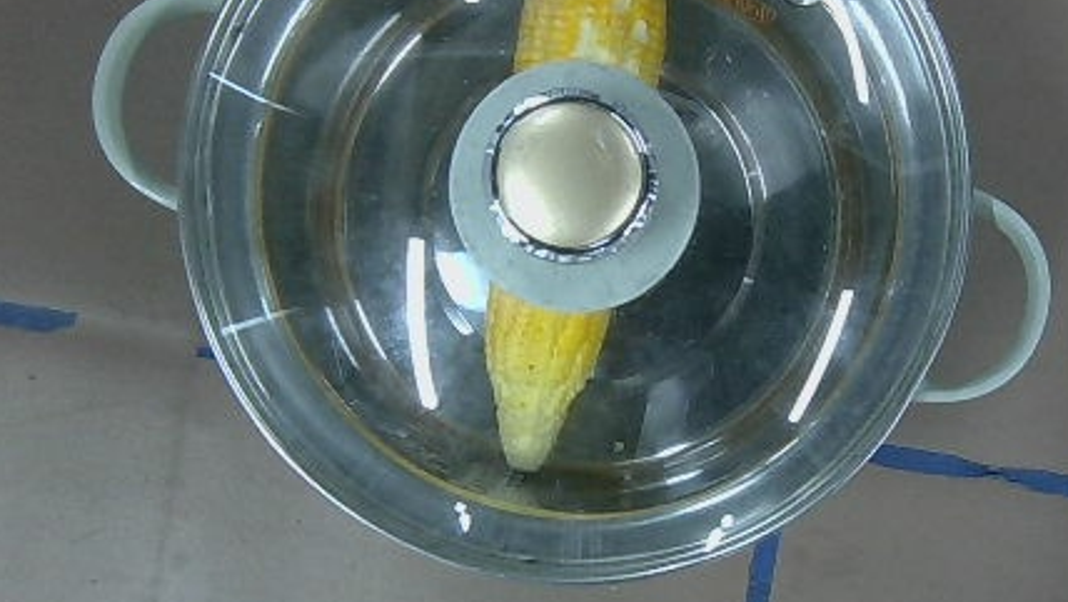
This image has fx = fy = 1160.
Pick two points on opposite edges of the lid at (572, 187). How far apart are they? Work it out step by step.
Real size ≈ 24.1 cm
Opposite edges: (183, 199), (966, 176)
Size in pixels = √((966 − 183)² + (199 − 176)²) = 783 px
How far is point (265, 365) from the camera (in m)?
0.362
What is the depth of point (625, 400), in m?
0.446
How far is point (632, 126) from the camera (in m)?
0.315
